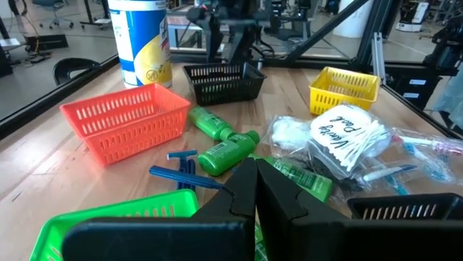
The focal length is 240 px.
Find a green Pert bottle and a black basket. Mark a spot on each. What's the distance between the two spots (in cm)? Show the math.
Green Pert bottle: pixel (317, 184), depth ≈ 26.1 cm
Black basket: pixel (224, 83), depth ≈ 45.6 cm
Difference across the image ≈ 19.0 cm
Depth difference = 45.6 - 26.1 = 19.5 cm
Distance = √(difference across the image² + depth difference²) = √(19.0² + 19.5²) = 27.2 cm
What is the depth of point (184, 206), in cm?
21.0
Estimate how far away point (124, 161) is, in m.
0.326
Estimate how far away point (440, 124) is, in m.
0.443
